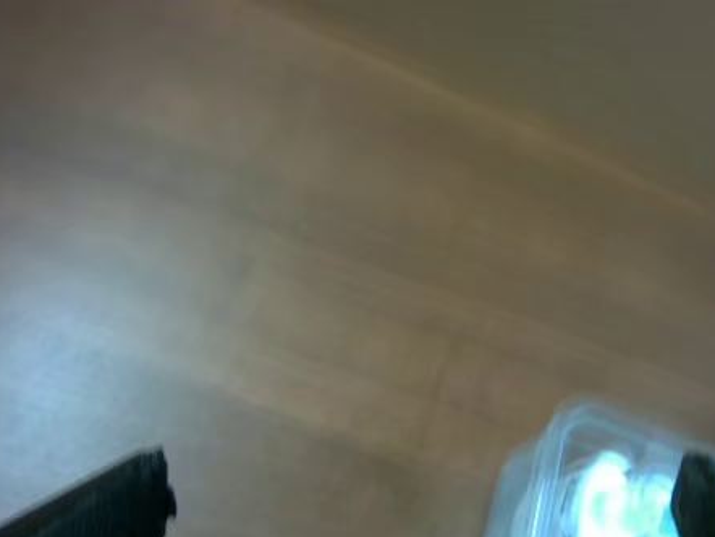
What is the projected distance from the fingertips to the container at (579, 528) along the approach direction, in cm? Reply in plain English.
Measured along the approach axis, the fingertips are short of the container at (579, 528) by 14.1cm.
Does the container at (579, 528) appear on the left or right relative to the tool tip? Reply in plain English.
To bring the tool in line with the container at (579, 528), nudge it right.
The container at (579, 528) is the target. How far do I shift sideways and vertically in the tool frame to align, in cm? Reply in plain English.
In the end effector's frame, pointing the fingers straight at the container at (579, 528) calls for a shift of 8.9cm to the right and 18.3cm down.
